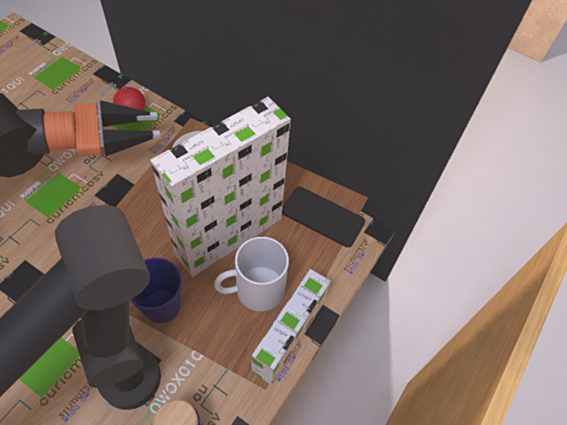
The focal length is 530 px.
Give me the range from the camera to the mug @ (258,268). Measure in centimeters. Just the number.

93.8

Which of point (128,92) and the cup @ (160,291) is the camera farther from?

point (128,92)

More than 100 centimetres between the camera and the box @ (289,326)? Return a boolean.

false

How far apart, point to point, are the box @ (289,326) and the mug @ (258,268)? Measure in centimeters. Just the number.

16.8

